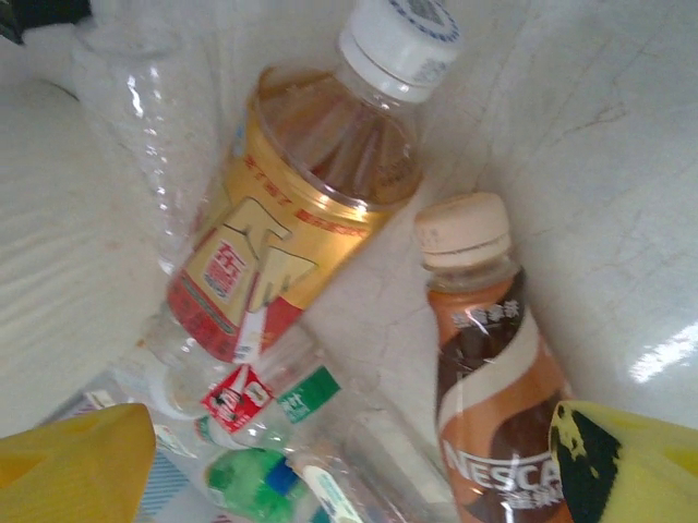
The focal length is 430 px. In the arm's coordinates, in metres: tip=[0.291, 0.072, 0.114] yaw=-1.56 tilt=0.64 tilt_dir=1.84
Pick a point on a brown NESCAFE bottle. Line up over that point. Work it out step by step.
Brown NESCAFE bottle: pixel (503, 384)
Spot straight below the gripper: (479, 261)
Error right in the picture ≈ 0.020 m
Error up in the picture ≈ -0.038 m
Picture right, in the arm's axes = (cos(yaw), sin(yaw)) = (cos(-1.56), sin(-1.56)) = (0.011, -1.000)
Picture up, in the arm's axes = (-sin(yaw), cos(yaw)) = (1.000, 0.011)
Move = error right · picture right + error up · picture up = 0.020 · (0.011, -1.000) + (-0.038) · (1.000, 0.011) = (-0.038, -0.020) m
Goal = tip + move = (0.291, 0.072) + (-0.038, -0.020) = (0.253, 0.052) m
Length of the move = √((-0.038)² + (-0.020)²) = 0.043 m
Already lined up (within 0.02 m)? 0.043 ≥ 0.02, so no
